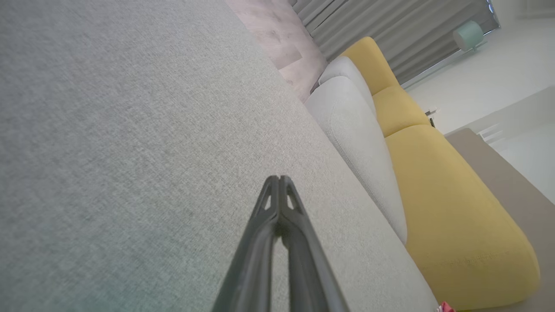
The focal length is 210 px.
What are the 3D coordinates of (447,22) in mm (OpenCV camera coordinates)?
(2232, -1881, 2651)

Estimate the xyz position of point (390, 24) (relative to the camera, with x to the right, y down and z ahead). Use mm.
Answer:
(1549, -1940, 2838)

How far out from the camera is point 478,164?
4.117 feet

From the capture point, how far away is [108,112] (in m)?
0.120

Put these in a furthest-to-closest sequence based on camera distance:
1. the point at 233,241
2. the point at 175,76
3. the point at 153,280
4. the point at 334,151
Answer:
the point at 334,151
the point at 175,76
the point at 233,241
the point at 153,280

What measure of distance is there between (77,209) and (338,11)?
3.715 meters

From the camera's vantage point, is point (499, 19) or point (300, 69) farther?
point (499, 19)

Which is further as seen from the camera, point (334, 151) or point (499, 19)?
point (499, 19)

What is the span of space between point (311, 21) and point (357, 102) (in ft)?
8.867

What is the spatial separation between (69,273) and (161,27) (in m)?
0.199

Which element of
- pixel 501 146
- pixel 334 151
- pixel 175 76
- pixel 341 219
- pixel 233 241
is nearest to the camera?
pixel 233 241

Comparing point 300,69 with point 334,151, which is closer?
point 334,151

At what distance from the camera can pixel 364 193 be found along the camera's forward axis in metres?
0.430

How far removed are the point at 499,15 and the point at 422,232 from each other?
3.501 meters

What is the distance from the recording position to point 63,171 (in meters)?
0.096

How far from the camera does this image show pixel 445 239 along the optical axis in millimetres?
734

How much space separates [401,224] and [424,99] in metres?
2.224

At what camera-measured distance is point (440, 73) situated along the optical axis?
8.538 ft

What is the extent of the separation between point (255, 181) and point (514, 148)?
85.10 inches

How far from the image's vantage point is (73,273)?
86mm

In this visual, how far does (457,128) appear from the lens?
63.42 inches

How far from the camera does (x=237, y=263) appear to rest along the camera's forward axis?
61 mm

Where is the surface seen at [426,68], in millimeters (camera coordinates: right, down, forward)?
(2141, -1398, 2976)
